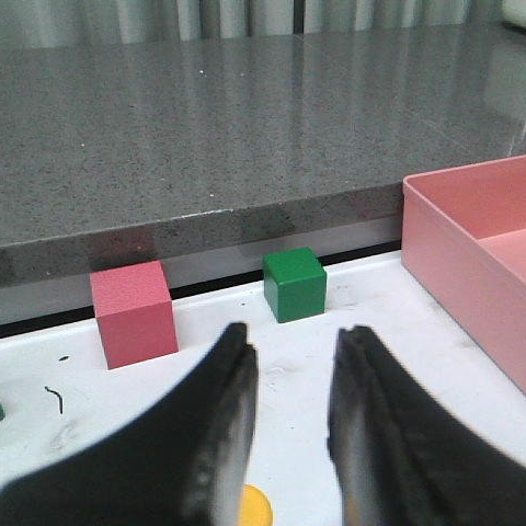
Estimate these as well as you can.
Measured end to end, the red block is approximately 82 mm.
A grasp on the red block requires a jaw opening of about 58 mm.
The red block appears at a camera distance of 451 mm.
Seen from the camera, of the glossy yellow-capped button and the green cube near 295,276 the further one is the green cube.
